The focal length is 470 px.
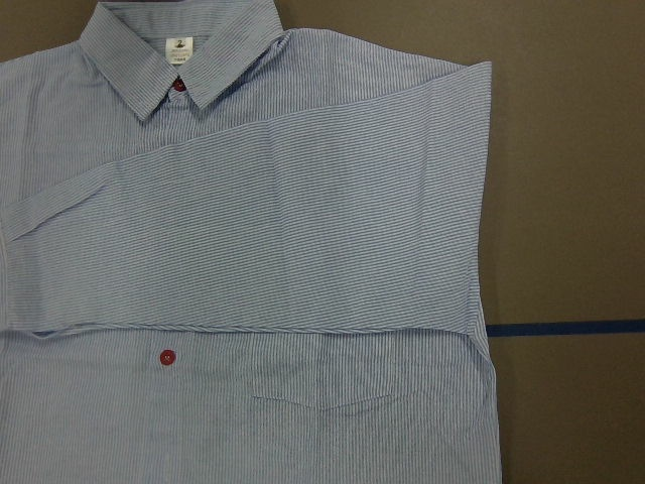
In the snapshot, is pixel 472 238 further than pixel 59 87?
No

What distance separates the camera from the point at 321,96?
0.408 meters

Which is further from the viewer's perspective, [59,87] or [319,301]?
[59,87]

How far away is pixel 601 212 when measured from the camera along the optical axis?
37.7 centimetres

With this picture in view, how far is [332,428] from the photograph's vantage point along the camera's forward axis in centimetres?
37.0

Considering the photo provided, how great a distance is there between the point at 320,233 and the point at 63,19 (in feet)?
1.067

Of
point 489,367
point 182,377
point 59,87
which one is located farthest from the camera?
point 59,87

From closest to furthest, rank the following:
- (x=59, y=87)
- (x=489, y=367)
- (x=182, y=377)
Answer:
(x=489, y=367), (x=182, y=377), (x=59, y=87)

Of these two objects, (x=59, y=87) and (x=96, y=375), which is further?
(x=59, y=87)

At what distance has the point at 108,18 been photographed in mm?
430

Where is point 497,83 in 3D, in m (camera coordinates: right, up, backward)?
(0.148, 0.134, -0.398)

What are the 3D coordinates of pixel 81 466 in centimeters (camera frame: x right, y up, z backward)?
(-20.1, -18.7, -38.5)

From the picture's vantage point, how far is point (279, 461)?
37.1 centimetres

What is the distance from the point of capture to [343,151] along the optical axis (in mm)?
398

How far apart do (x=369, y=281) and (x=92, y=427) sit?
261 mm

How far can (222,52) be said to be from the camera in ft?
1.356

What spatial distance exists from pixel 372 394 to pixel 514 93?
27.8 cm

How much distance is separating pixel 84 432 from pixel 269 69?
349 mm

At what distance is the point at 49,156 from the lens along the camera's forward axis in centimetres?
42.3

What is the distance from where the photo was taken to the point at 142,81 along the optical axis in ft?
1.379

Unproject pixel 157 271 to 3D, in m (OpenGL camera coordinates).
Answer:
(-0.141, -0.027, -0.397)

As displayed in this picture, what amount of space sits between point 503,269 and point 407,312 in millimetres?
86

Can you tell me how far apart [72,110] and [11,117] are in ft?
0.195
